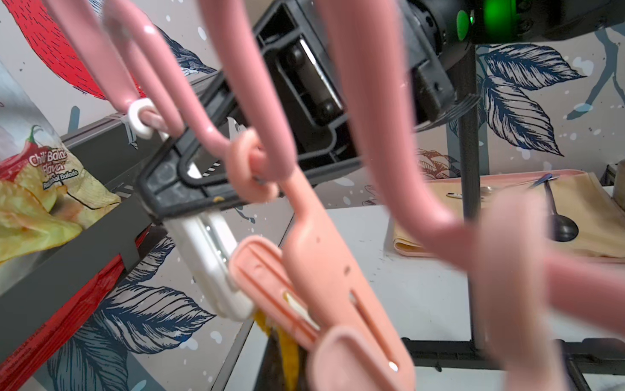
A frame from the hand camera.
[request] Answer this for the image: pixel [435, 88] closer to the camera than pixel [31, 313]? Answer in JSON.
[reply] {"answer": true}
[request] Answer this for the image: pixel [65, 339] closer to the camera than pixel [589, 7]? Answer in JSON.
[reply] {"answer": false}
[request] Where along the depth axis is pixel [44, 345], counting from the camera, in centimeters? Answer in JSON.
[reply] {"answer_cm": 16.9}
